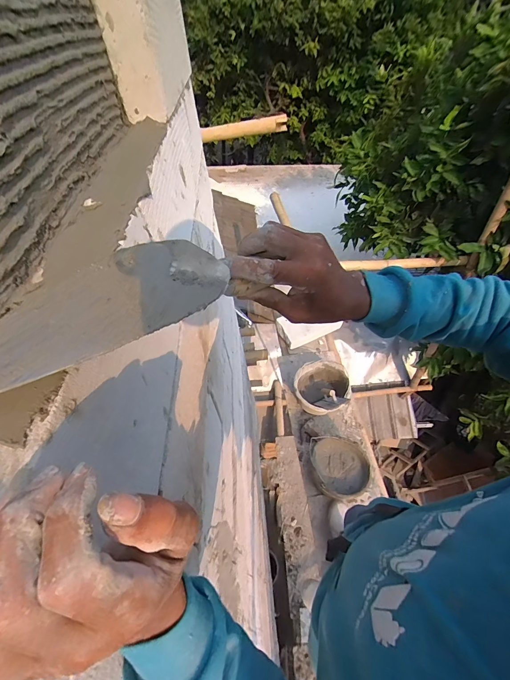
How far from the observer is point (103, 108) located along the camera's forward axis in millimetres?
475

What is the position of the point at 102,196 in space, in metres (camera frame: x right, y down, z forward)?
(-0.191, -0.179, 0.384)

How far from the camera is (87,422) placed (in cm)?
22.2

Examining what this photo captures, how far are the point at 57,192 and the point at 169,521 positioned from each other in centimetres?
35.7

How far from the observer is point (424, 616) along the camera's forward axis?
0.643ft

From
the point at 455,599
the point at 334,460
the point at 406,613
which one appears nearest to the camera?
the point at 455,599

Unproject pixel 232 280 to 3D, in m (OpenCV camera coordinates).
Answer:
(-0.019, -0.051, 0.262)

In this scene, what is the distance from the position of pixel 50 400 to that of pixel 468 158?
279.8 centimetres

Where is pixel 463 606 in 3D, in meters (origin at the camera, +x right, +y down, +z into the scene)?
(0.122, 0.156, 0.180)

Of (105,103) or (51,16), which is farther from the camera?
(105,103)

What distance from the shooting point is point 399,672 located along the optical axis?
18.2cm

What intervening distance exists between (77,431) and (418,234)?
110.47 inches

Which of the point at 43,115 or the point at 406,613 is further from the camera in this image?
the point at 43,115

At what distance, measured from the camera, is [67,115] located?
0.372 metres

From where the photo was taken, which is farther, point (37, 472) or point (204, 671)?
point (204, 671)

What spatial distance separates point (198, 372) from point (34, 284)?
1.168 feet

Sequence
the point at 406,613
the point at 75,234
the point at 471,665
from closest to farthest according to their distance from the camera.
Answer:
the point at 471,665 → the point at 406,613 → the point at 75,234

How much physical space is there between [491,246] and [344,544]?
95.06 inches

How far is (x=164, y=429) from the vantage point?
1.251ft

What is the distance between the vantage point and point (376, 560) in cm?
31.0

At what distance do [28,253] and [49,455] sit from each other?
199 millimetres

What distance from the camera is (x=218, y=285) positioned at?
207 millimetres

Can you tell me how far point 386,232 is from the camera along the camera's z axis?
256.5 centimetres
